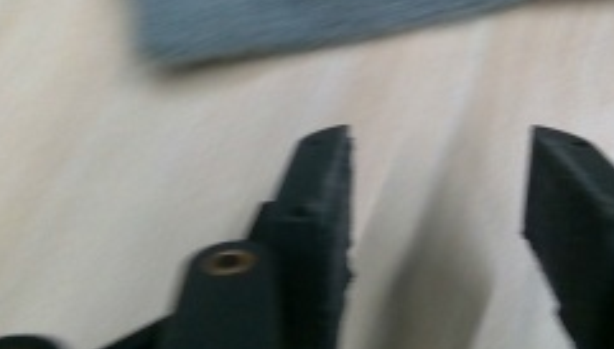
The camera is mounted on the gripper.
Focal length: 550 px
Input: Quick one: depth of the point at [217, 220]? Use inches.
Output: about 5.1 in
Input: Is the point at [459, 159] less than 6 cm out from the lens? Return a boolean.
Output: false
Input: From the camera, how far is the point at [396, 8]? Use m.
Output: about 0.140 m
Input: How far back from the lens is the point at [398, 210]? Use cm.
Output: about 12.7 cm
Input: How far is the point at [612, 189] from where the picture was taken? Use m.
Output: about 0.071 m
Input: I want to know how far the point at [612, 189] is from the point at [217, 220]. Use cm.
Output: about 8.5 cm
